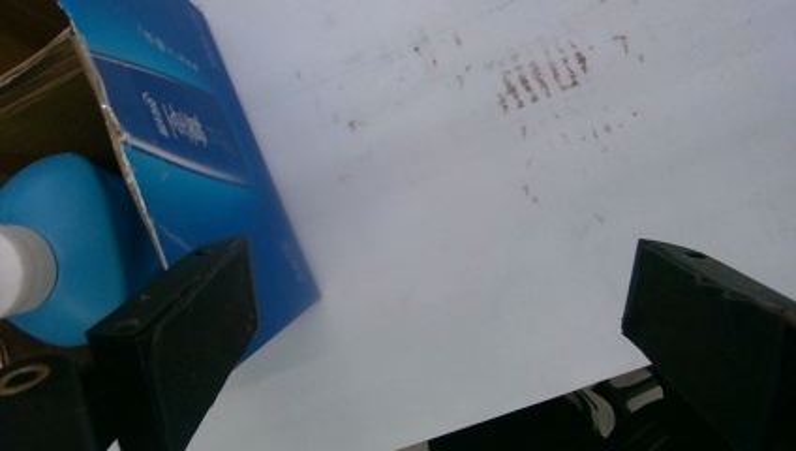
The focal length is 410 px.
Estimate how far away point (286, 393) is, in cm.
33.2
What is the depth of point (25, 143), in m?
0.216
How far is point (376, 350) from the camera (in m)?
0.327
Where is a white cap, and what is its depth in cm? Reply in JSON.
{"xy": [29, 269], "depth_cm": 14.1}
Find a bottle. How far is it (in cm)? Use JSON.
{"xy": [77, 256], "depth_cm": 15.8}
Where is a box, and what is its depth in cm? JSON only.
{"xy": [117, 91], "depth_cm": 16.9}
